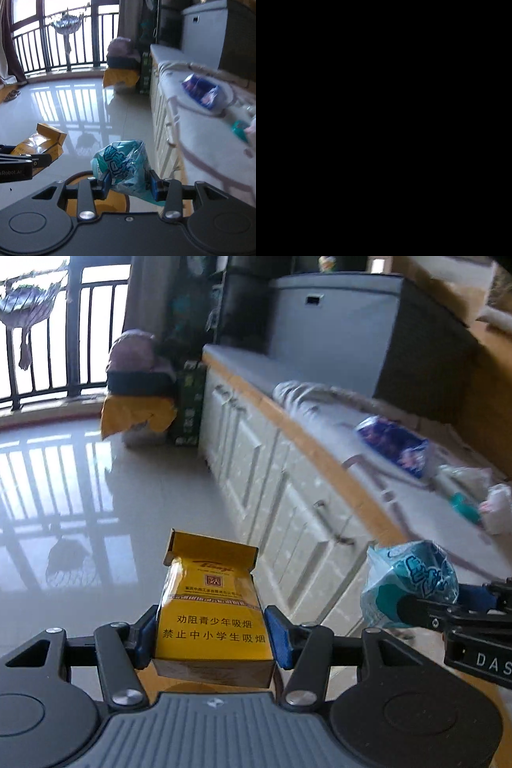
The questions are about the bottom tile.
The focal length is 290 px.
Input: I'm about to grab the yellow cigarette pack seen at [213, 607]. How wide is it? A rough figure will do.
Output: 5 centimetres
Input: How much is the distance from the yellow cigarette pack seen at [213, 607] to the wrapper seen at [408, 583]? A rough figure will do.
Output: 13 centimetres
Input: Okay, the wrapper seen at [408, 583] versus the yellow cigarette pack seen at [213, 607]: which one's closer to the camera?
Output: The yellow cigarette pack
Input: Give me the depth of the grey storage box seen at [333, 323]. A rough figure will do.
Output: 59 centimetres
